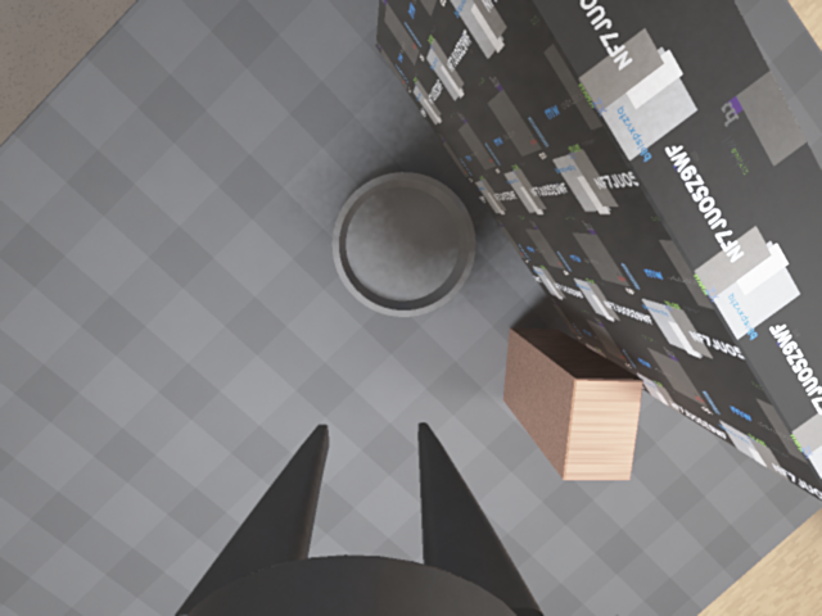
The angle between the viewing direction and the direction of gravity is 12°.
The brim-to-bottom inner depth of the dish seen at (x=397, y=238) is 14 millimeters.
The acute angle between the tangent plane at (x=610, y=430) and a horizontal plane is 0°.
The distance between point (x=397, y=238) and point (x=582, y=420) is 149 millimeters.
